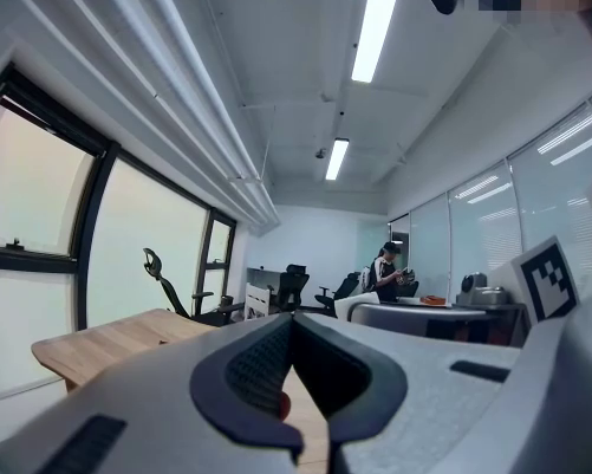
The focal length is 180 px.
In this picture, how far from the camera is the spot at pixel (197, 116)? approx. 96 cm
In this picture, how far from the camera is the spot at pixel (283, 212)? approx. 443 cm
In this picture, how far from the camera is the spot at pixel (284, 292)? approx. 290 cm
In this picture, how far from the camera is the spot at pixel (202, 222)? approx. 238 cm
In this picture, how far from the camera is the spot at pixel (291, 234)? approx. 433 cm
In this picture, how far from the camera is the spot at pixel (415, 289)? approx. 257 cm
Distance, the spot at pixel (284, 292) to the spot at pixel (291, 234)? approx. 174 cm
